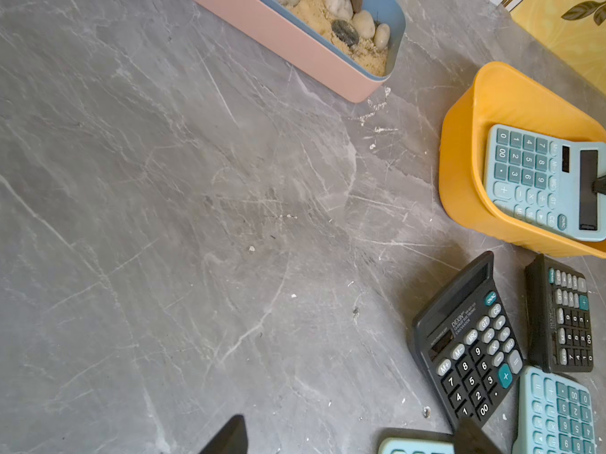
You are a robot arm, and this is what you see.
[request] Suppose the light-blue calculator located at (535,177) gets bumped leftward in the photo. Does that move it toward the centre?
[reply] Yes
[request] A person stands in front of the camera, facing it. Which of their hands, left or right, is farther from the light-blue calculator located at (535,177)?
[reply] Right
